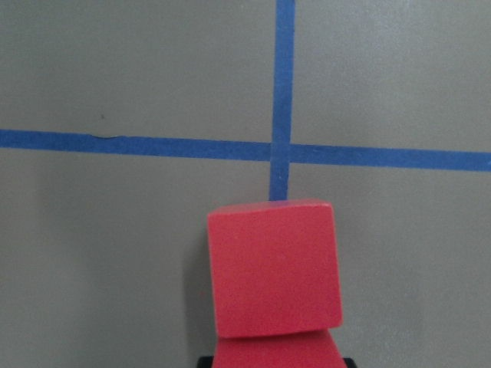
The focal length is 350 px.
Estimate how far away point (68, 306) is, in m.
0.19
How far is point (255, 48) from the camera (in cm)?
18.9
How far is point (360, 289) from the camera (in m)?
0.19
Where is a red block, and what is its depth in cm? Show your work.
Location: (308, 349)
Endpoints: (216, 349), (337, 349)
Span in pixels = 337 - 216 = 121 px
Actual span ≈ 4.7 cm
Depth = focal length · actual span / span in pixels = 350 · 4.7 / 121 = 13.6 cm
